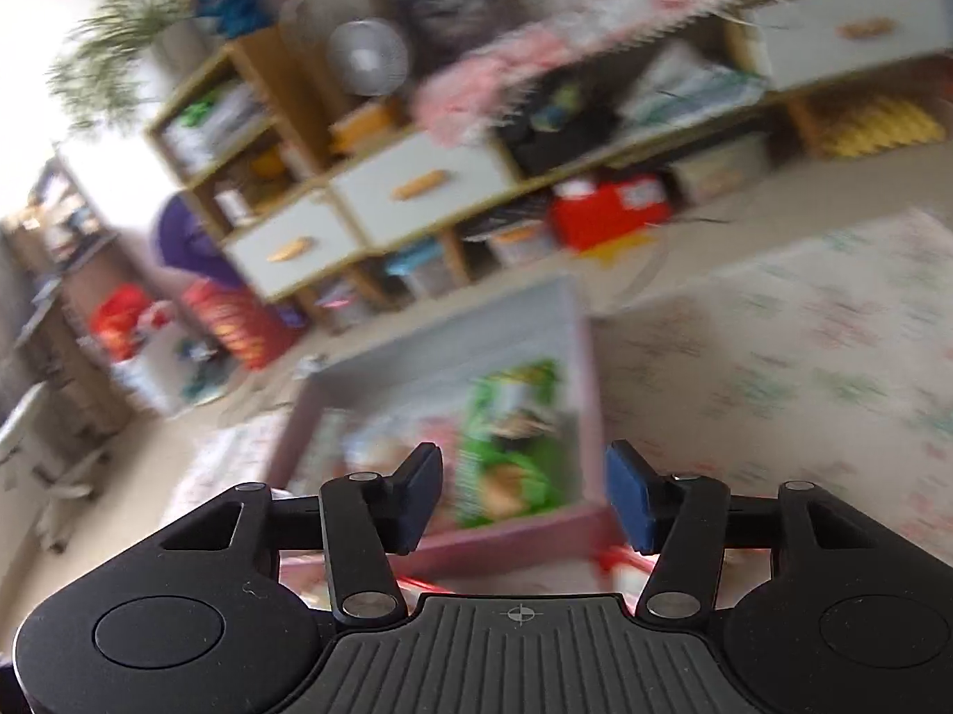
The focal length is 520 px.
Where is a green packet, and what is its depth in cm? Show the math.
Position in the image: (512, 449)
Opposite edges: (459, 445), (562, 440)
Span in the image = √((562 - 459)² + (445 - 440)²) = 103 px
Real span ≈ 5.7 cm
Depth = focal length × real span / span in the image = 520 × 5.7 / 103 = 28.8 cm
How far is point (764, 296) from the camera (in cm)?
31.9
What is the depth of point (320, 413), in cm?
41.9
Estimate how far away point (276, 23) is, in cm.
102.0
